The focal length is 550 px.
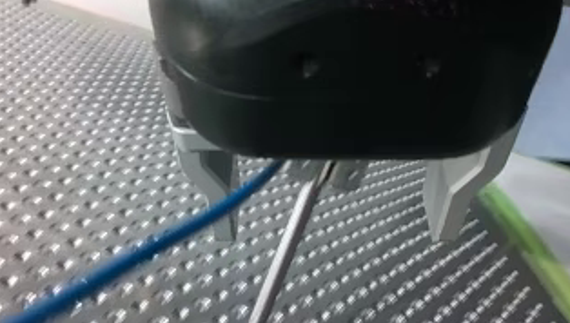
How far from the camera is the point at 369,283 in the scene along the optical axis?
35.6 centimetres

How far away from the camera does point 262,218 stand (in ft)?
1.261

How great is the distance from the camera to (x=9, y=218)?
11.66 inches

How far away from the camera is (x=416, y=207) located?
1.616 feet

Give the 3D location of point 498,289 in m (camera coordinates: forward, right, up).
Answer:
(0.403, 0.159, -0.095)

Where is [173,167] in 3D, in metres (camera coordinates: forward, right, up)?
(0.409, -0.082, -0.005)

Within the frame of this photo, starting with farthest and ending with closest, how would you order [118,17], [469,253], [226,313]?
[118,17] → [469,253] → [226,313]

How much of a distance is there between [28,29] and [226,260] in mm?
387

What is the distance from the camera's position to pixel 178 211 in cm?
35.6

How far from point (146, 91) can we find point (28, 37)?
0.136 m

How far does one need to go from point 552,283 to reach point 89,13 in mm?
602

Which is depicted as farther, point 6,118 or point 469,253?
point 469,253

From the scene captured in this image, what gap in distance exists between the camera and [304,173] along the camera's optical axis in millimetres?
208

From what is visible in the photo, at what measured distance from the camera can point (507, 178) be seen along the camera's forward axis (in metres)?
0.683

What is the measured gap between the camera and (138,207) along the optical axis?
0.348 metres

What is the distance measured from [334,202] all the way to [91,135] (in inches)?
7.61

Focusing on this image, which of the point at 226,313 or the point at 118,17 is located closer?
the point at 226,313

